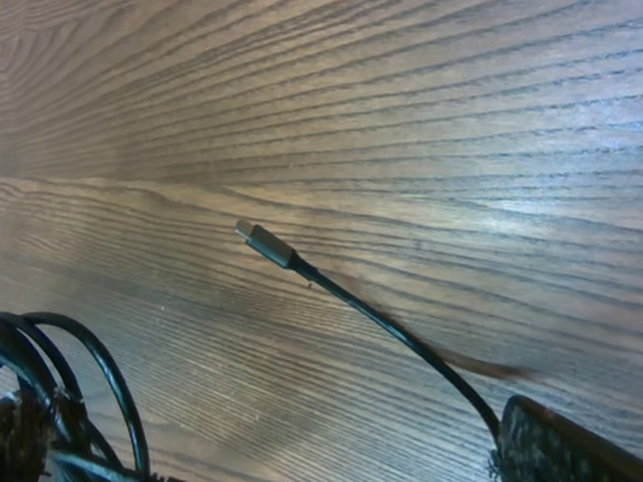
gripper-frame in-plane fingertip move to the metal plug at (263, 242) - left 1.0cm; down 3.0cm
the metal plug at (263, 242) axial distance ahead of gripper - 16.0cm
